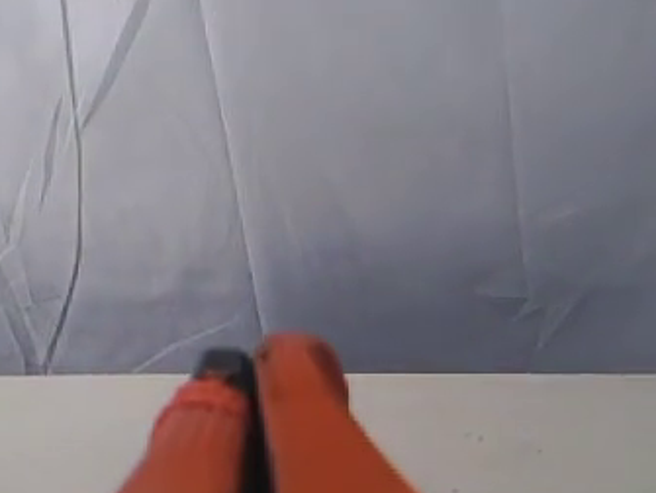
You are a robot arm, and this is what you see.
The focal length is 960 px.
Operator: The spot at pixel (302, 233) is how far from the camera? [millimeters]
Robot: ~901 millimeters.
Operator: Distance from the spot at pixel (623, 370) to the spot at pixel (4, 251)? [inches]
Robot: ~24 inches.
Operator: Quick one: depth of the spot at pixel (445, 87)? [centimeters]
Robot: ~82 centimeters.
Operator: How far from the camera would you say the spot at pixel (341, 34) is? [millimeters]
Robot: ~812 millimeters.
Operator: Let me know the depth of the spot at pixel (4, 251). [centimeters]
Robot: ~97 centimeters.
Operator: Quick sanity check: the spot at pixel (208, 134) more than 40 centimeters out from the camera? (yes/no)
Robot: Yes.
